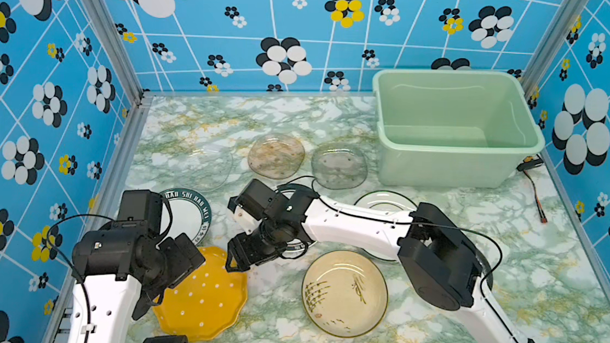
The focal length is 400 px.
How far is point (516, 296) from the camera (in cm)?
85.3
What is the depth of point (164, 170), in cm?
105.9
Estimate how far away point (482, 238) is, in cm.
93.8
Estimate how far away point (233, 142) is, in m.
1.119
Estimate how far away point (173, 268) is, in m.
0.651
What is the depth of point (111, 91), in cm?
114.1
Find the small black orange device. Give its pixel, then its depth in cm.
(529, 163), 105.4 cm
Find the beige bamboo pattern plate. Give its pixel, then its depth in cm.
(345, 293), 85.5 cm
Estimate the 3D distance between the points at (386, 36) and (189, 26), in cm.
54.1
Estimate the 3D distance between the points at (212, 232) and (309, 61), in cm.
55.5
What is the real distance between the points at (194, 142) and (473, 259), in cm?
78.8
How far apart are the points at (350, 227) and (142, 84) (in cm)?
91.4
